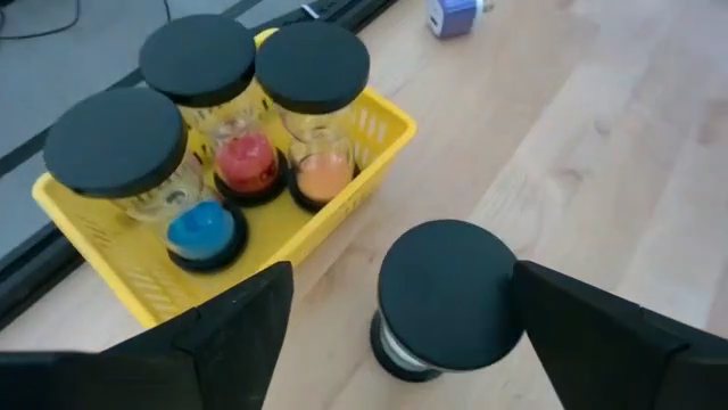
1. Which vertical edge of the frame is not the closest one to the top cap at 198,52, left or right? Return JSON.
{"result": "right"}
2. If the photo were mistakenly rotated 180 degrees and then flipped left-to-right, which side of centre would the top cap at 198,52 be on, right or left? Return JSON.
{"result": "left"}
3. Swinging the camera left or right: which one points it more at the yellow tray at 157,289? Return JSON.
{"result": "left"}
